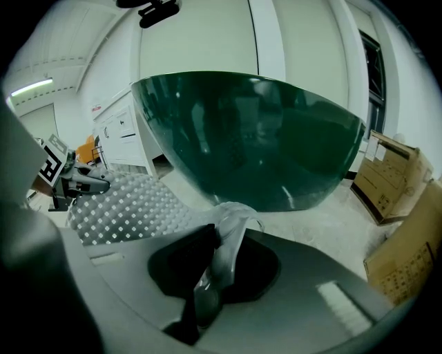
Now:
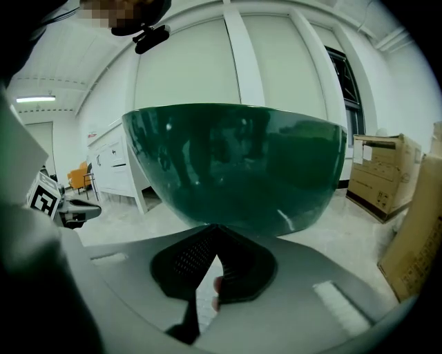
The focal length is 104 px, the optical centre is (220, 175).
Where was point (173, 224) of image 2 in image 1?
[184, 191]
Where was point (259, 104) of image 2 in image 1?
[278, 78]
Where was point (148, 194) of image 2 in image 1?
[159, 163]
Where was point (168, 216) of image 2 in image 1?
[178, 184]
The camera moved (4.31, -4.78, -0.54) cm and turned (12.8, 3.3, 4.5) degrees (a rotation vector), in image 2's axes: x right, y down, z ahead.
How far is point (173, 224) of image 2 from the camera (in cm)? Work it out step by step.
In image 1: (184, 191)
Lens distortion: too large to triangulate
Estimated depth ≈ 61.5 cm
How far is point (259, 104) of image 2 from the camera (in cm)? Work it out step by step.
In image 1: (278, 78)
Lens distortion: too large to triangulate
Estimated depth ≈ 80.0 cm
